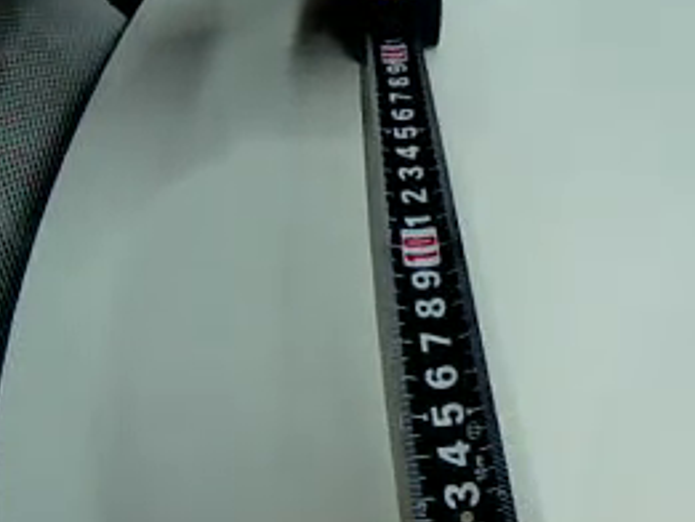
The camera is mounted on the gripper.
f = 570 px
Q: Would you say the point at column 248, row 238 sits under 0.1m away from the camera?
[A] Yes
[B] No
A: B
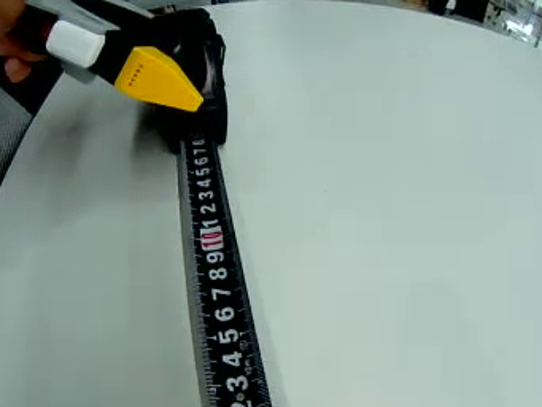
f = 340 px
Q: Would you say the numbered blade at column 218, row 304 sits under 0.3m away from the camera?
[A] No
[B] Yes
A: B
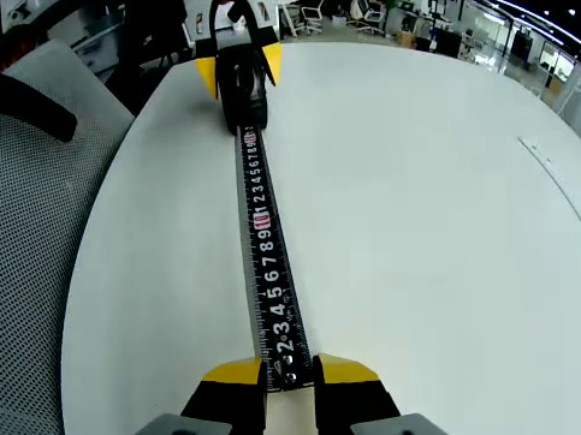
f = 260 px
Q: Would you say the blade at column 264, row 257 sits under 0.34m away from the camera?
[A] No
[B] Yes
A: B
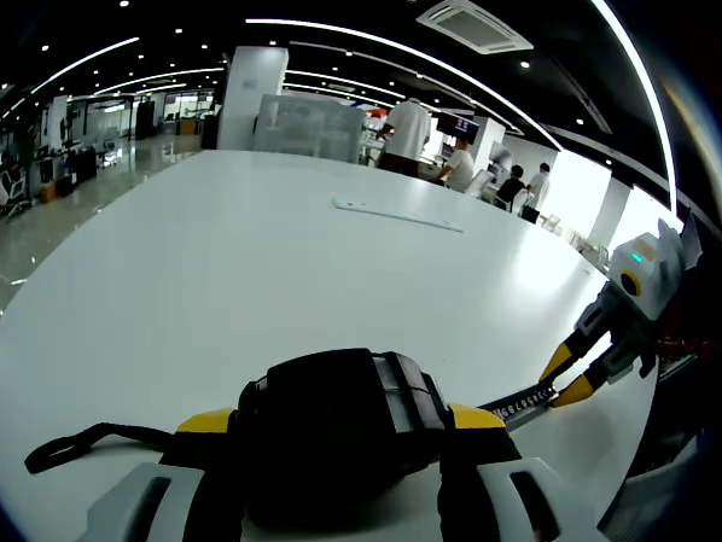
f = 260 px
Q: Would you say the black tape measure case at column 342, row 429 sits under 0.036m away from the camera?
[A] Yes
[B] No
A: B
